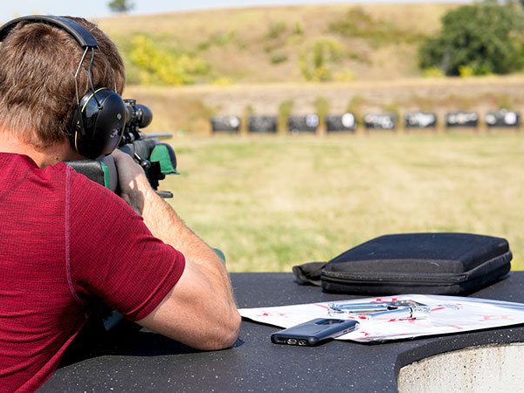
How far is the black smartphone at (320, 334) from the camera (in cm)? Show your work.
Edge pixels: (275, 344), (350, 319)
Physical size across the view: about 17.9 cm
Apparent size = sqrt((350 - 275)^2 + (344 - 319)^2) = 79 px
Focal length: about 710 px
Distance from the camera = focal length * physical size / apparent size = 710 * 17.9 / 79 = 160.9 cm
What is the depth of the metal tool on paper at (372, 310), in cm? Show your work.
Edge pixels: (327, 309), (430, 309)
Physical size across the view: about 26.1 cm
Apparent size = 430 - 327 = 103 px
Distance from the camera = focal length * physical size / apparent size = 710 * 26.1 / 103 = 179.9 cm
